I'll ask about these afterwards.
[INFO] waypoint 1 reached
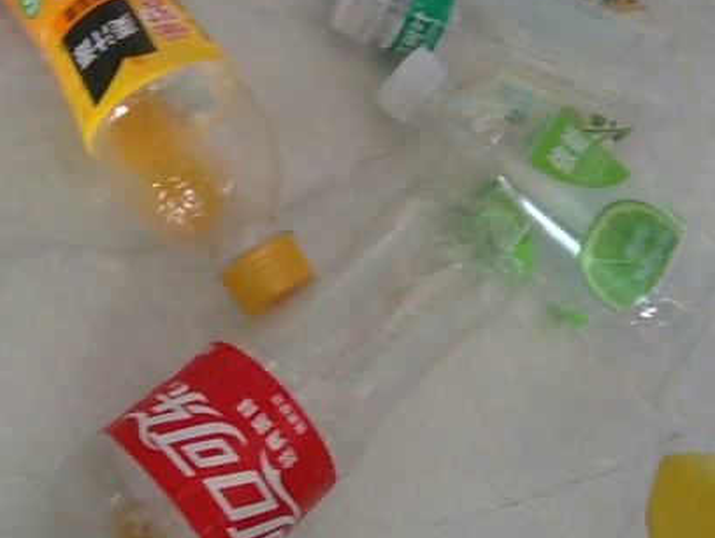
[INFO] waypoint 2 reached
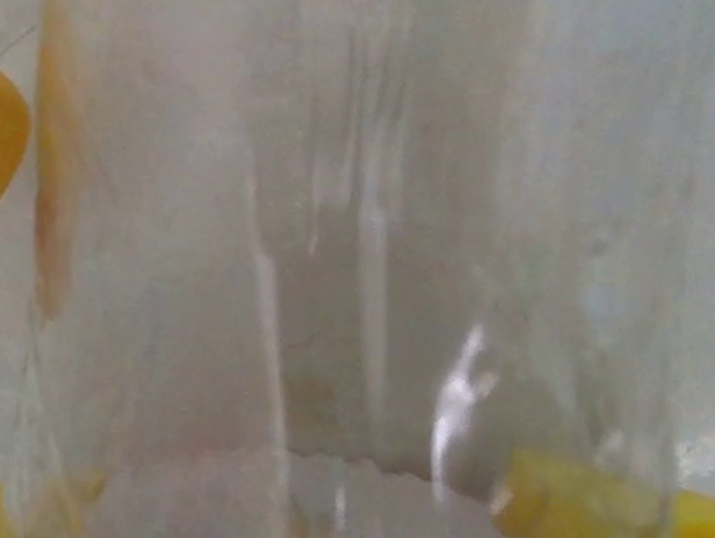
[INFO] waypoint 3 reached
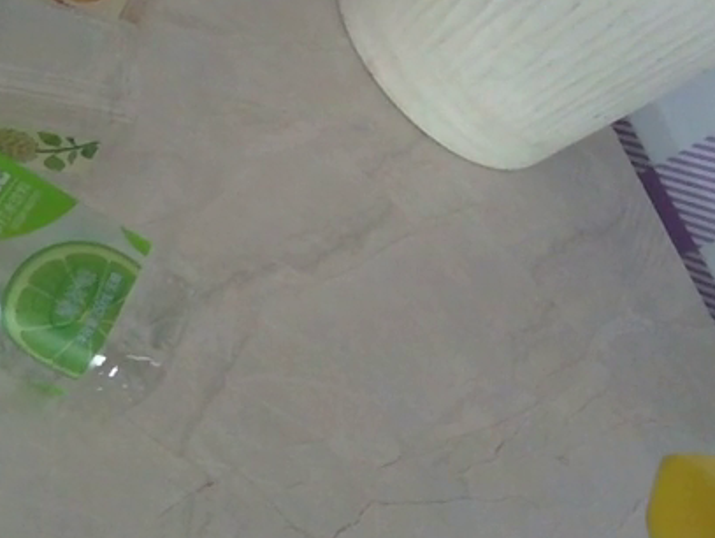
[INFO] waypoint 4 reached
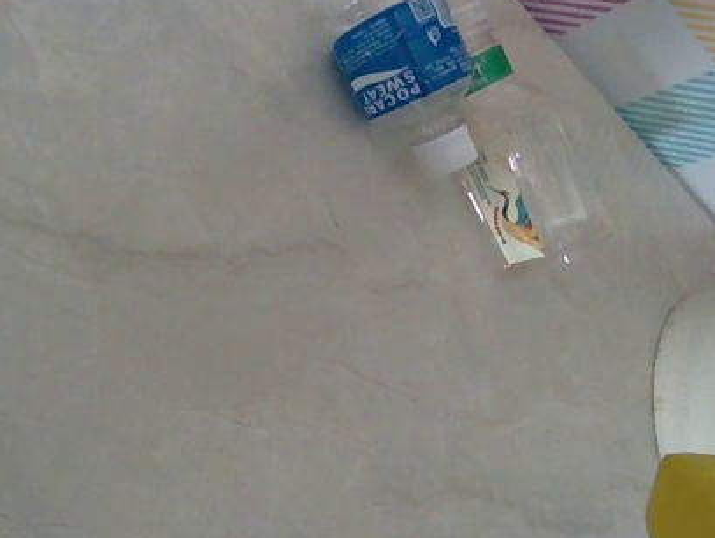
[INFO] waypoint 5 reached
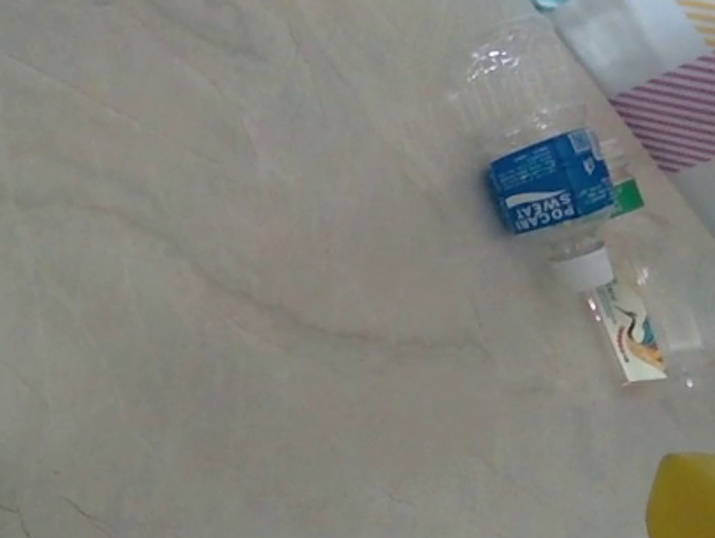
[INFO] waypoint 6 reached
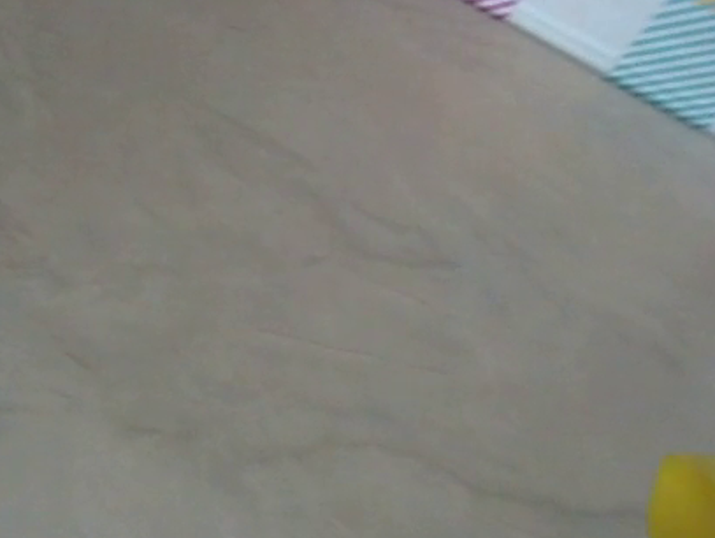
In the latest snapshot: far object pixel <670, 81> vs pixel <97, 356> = pixel <670, 81>
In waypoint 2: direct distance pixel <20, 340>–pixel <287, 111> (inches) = 2.0
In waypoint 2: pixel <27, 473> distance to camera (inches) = 3.9
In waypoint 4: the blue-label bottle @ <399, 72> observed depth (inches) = 13.2
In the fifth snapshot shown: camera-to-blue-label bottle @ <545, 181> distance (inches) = 15.4
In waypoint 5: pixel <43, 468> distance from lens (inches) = 9.5
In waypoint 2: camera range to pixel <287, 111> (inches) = 3.4
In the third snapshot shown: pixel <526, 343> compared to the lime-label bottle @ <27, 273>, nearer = lime-label bottle @ <27, 273>
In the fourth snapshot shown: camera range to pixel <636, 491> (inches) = 19.4
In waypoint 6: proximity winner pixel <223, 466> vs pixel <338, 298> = pixel <223, 466>
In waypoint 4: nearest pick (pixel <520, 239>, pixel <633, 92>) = pixel <520, 239>
